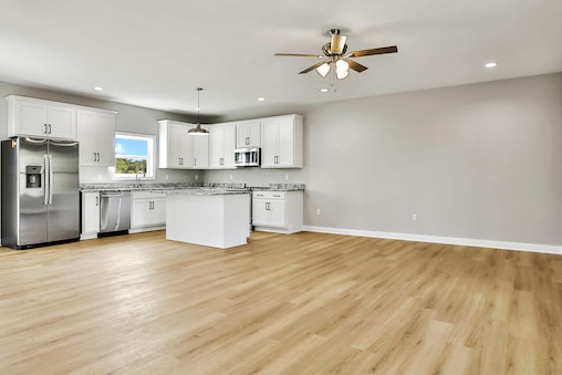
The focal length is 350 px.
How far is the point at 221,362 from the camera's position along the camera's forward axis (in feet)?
7.15

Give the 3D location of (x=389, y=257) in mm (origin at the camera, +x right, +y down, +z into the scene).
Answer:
(1539, 978, 4846)

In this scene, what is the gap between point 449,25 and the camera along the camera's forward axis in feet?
11.0

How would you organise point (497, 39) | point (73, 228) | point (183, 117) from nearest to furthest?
point (497, 39)
point (73, 228)
point (183, 117)

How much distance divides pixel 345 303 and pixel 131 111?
21.2ft

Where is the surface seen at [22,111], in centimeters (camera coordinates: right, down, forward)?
(-414, -124, 588)

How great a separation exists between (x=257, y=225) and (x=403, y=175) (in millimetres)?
3179

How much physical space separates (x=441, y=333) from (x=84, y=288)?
3.36 metres

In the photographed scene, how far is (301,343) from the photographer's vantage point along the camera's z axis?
239 cm

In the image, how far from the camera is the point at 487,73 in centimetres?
486

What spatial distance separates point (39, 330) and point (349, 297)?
2470mm

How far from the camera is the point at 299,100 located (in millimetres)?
6930

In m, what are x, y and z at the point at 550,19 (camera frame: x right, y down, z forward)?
(2.58, -1.61, 3.13)

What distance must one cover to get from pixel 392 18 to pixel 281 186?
4932 millimetres

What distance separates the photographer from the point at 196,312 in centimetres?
298

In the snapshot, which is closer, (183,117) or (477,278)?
(477,278)

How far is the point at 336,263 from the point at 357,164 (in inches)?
106

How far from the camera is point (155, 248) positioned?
5.68 meters

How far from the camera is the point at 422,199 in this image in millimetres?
5952

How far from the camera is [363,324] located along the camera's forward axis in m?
2.67

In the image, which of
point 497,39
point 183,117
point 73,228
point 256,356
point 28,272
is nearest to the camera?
point 256,356

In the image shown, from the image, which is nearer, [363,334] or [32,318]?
[363,334]
